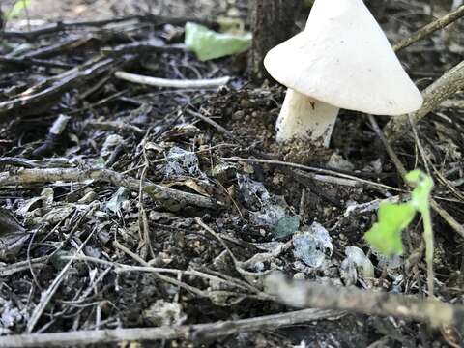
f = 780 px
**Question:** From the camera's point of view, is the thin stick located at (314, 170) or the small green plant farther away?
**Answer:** The thin stick.

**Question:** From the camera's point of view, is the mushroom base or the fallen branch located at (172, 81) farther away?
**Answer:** The fallen branch.

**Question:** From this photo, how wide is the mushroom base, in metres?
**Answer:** 0.03 m.

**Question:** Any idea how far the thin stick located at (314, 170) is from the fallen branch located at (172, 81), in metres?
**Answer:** 0.13 m.

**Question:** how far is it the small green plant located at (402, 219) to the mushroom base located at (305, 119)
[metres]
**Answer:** 0.12 m.

